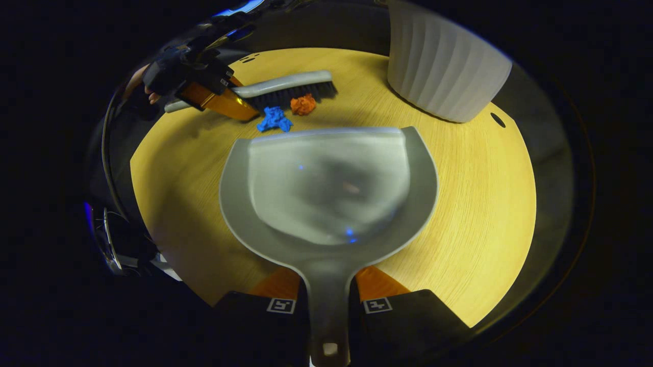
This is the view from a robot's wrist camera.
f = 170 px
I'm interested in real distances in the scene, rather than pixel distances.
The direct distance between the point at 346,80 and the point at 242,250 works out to 325 mm.
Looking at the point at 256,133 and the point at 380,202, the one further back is the point at 256,133.
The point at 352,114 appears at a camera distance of 192 mm.
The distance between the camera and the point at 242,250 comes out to 142 mm.
